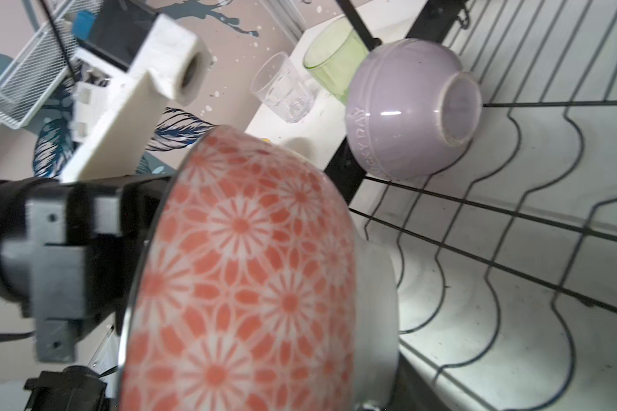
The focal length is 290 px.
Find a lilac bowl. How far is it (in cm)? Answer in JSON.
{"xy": [413, 106], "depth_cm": 20.4}
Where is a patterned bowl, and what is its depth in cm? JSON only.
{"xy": [246, 332], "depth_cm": 5.6}
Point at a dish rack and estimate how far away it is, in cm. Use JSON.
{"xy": [535, 366], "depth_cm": 17.2}
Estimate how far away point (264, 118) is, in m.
0.64
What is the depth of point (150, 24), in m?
0.13
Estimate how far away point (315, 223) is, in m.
0.07
